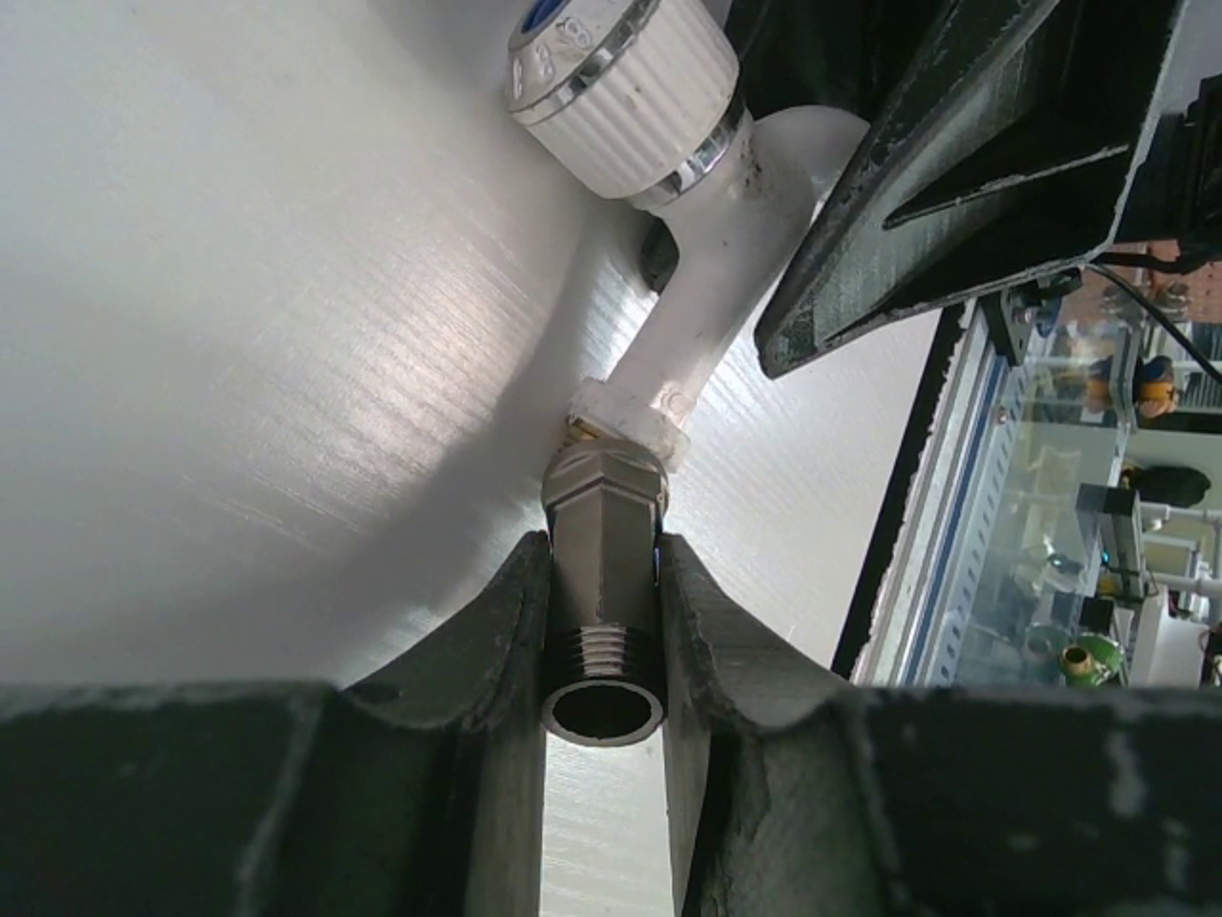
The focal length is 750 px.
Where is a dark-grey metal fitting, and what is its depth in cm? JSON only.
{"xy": [602, 566], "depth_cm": 12.5}
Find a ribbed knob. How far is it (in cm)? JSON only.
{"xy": [621, 77], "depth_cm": 12.3}
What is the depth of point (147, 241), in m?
0.101
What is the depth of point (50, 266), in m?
0.094
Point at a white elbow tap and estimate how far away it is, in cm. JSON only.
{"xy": [697, 308], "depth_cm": 15.1}
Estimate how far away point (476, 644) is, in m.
0.090
